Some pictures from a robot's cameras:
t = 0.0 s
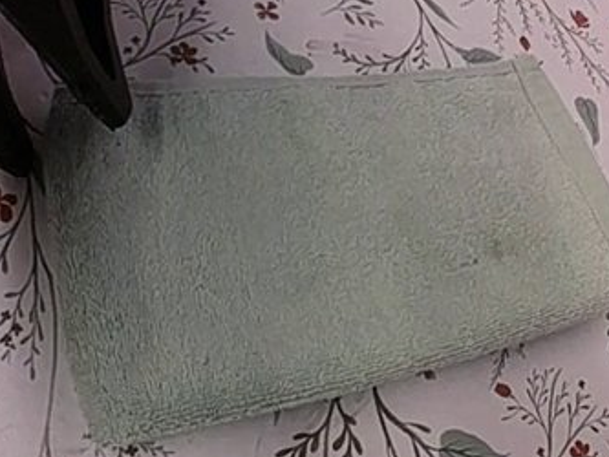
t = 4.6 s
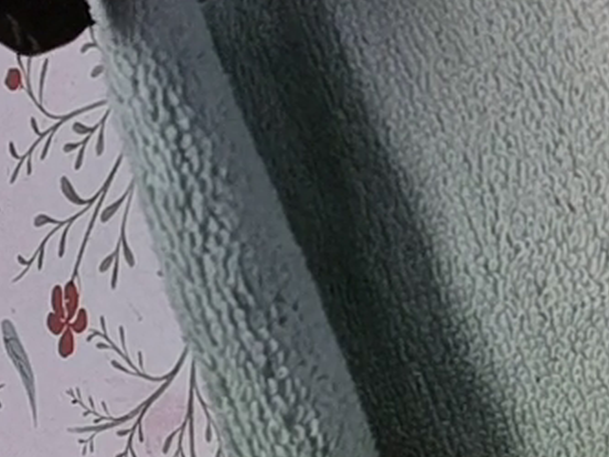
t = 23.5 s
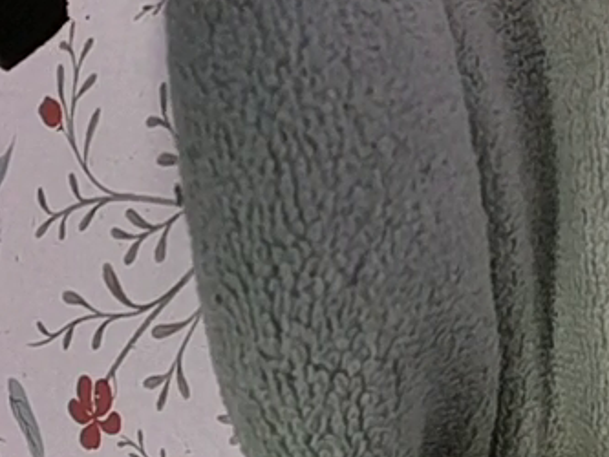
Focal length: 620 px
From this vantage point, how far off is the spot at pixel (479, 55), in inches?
4.0in
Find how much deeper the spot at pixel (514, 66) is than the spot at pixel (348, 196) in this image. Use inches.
1.1in
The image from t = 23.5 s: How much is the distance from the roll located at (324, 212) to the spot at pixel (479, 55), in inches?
1.9in
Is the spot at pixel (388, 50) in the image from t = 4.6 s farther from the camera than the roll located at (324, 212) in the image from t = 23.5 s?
yes
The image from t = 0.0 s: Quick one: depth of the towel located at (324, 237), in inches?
9.3in
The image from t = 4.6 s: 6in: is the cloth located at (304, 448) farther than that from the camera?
no
